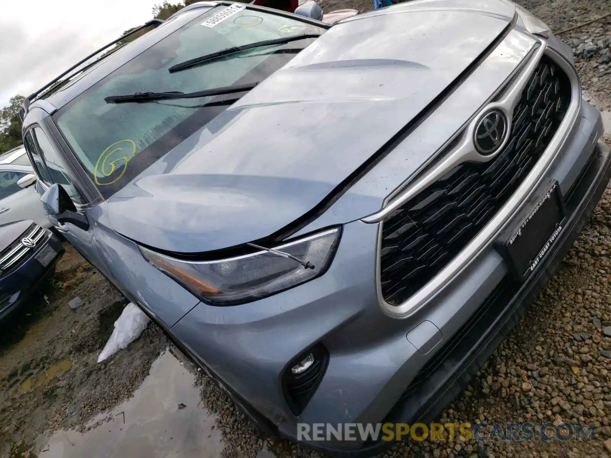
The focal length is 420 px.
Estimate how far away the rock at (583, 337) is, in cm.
172.7
